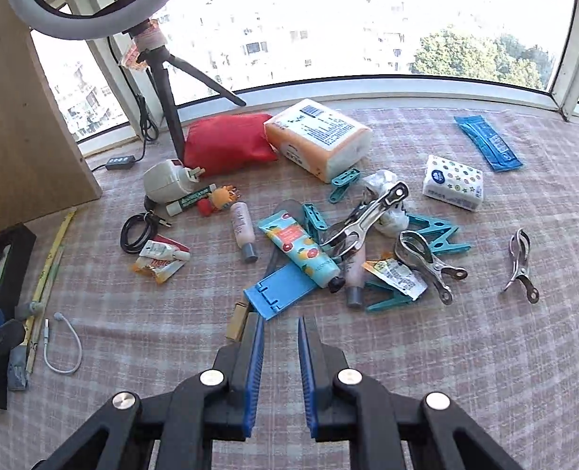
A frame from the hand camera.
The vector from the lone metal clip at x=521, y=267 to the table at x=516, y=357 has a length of 9.9 centimetres.
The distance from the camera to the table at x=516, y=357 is 20.8 centimetres.
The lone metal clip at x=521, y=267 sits 24.7 centimetres from the camera.
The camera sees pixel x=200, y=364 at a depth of 25.3 centimetres.
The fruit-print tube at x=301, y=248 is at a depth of 28.5 centimetres.
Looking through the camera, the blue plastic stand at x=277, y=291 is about 27.3 centimetres away.
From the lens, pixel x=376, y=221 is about 29.3 centimetres away.
